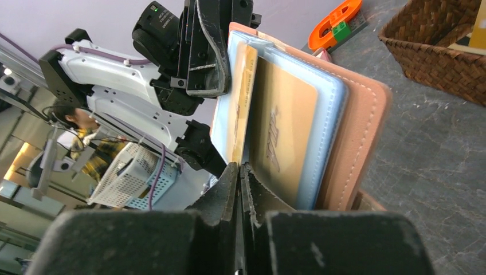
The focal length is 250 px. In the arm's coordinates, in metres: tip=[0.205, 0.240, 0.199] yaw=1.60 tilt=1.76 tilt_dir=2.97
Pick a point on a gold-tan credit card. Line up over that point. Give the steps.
Gold-tan credit card: pixel (242, 103)
Where the gripper would land: (391, 274)
Error right in the picture ≈ 0.026 m (as if seen from straight overhead; perspective puts the point's pixel left of the landing spot)
Error up in the picture ≈ 0.012 m
Picture right, in the arm's axes = (cos(yaw), sin(yaw)) = (cos(1.60), sin(1.60)) = (-0.029, 1.000)
Picture up, in the arm's axes = (-sin(yaw), cos(yaw)) = (-1.000, -0.029)
Move = error right × picture right + error up × picture up = 0.026 × (-0.029, 1.000) + 0.012 × (-1.000, -0.029) = (-0.013, 0.026) m
Goal = tip + move = (0.205, 0.240) + (-0.013, 0.026) = (0.192, 0.266) m
Length of the move = √((-0.013)² + 0.026²) = 0.029 m
Lined up to begin with (within 0.02 m)? 0.029 ≥ 0.02, so no
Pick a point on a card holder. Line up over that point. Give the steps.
Card holder: pixel (358, 132)
Where the gripper would land: (391, 274)
Error right in the picture ≈ 0.066 m (as if seen from straight overhead; perspective puts the point's pixel left of the landing spot)
Error up in the picture ≈ -0.040 m (as if seen from straight overhead; perspective puts the point's pixel above the landing spot)
Picture right, in the arm's axes = (cos(yaw), sin(yaw)) = (cos(1.60), sin(1.60)) = (-0.029, 1.000)
Picture up, in the arm's axes = (-sin(yaw), cos(yaw)) = (-1.000, -0.029)
Move = error right × picture right + error up × picture up = 0.066 × (-0.029, 1.000) + (-0.040) × (-1.000, -0.029) = (0.038, 0.067) m
Goal = tip + move = (0.205, 0.240) + (0.038, 0.067) = (0.243, 0.307) m
Length of the move = √(0.038² + 0.067²) = 0.077 m
Lined up to begin with (within 0.02 m)? 0.077 ≥ 0.02, so no
